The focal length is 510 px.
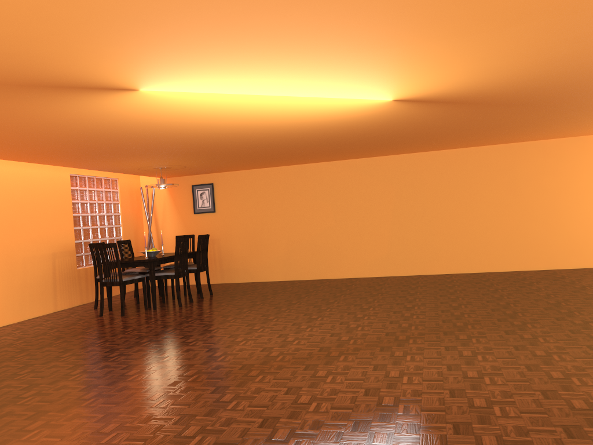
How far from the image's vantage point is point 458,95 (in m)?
3.71

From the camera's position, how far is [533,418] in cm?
217

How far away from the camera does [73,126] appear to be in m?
3.77

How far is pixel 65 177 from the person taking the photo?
6585mm

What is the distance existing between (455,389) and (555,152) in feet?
17.1

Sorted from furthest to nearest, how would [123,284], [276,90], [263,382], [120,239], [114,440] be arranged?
[120,239] → [123,284] → [276,90] → [263,382] → [114,440]

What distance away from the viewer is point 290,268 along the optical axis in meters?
7.69

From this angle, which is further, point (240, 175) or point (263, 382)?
point (240, 175)

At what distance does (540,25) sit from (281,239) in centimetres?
565

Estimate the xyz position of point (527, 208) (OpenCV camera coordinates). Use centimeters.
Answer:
(307, -19, 684)

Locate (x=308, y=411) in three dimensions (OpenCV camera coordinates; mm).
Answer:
(56, 895, 2432)

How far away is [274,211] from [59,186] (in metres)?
2.94

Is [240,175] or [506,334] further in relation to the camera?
[240,175]

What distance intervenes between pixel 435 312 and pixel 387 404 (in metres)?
2.25

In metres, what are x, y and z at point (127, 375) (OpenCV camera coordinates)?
(-1.07, 0.97, 3.26)

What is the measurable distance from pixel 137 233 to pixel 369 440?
6.70m

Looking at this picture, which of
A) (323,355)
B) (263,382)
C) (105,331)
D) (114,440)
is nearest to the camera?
(114,440)

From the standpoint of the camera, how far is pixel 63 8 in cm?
181

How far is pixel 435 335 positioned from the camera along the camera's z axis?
3724 mm

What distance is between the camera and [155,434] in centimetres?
229

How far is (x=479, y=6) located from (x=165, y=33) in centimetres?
128

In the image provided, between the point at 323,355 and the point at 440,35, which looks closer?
the point at 440,35

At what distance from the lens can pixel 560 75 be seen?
10.9ft
